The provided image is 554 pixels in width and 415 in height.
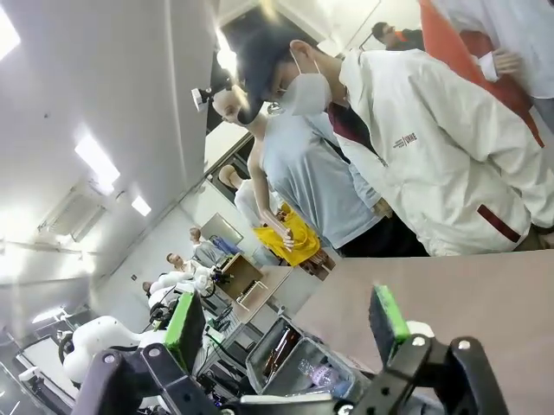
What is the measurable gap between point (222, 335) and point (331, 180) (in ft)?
5.347

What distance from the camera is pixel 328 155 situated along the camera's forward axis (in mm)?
1092

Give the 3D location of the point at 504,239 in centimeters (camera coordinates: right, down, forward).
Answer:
(48.9, 5.7, 55.2)

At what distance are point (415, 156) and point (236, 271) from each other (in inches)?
82.51

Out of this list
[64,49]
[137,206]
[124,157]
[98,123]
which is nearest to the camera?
[64,49]

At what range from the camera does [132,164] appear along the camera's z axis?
292.4 centimetres

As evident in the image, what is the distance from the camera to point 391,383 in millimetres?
74

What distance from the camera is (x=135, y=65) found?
1936mm

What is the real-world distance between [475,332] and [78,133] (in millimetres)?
2460

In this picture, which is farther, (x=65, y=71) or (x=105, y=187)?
(x=105, y=187)

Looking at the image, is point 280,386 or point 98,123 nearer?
point 280,386

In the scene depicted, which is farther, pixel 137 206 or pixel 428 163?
pixel 137 206

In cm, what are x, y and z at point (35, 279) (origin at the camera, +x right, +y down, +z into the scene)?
(-251.4, 68.8, 253.0)

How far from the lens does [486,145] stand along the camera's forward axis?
486 millimetres

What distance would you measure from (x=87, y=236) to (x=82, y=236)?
0.176m

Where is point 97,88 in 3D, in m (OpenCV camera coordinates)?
(-1.229, -0.854, 1.779)

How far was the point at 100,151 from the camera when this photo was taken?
2288 millimetres

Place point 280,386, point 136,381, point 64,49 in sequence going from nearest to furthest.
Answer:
point 136,381 → point 280,386 → point 64,49

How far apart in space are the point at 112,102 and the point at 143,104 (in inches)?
14.20

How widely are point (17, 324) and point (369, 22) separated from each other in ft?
16.532

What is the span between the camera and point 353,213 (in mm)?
1160

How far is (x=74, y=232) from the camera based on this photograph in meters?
2.744

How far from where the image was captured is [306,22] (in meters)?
3.017
